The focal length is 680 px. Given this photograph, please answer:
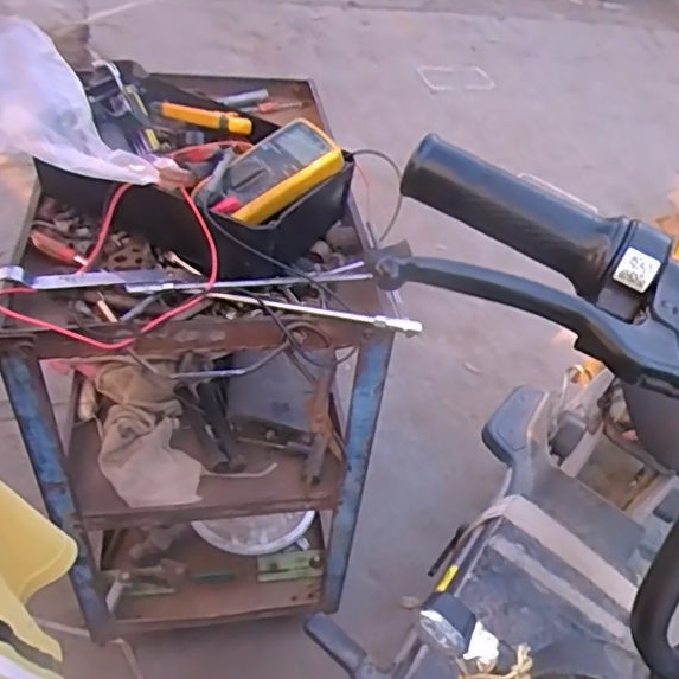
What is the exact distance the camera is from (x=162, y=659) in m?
1.099

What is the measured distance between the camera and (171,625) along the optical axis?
105.2cm

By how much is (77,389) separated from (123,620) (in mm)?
361

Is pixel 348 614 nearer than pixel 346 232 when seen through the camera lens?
No

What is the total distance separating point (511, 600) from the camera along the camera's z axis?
918 millimetres

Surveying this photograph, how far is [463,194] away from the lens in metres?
0.343

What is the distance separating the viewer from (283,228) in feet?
2.336

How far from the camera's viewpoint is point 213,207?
717 mm

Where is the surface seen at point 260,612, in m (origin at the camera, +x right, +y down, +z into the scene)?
(-0.128, 0.437, 1.066)

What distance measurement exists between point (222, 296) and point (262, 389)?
318 mm

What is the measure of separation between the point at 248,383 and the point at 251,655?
0.466 metres

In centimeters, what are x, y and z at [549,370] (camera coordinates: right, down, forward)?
(55.6, 8.2, 177.2)

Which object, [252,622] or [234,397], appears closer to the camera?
[234,397]

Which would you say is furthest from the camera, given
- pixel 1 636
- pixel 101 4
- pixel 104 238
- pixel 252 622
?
pixel 101 4

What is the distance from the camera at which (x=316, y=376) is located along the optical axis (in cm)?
72.0

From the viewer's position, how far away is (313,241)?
0.803m

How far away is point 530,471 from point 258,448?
19.96 inches

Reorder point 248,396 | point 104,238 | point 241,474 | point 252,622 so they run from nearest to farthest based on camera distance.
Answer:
point 104,238 → point 241,474 → point 248,396 → point 252,622

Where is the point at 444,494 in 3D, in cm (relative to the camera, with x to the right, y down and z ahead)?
(22.8, 33.5, 143.5)

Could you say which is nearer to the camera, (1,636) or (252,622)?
(1,636)

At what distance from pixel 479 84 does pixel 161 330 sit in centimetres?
219.4

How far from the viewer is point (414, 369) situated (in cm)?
172.3

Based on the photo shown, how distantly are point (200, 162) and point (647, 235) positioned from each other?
57.4 centimetres
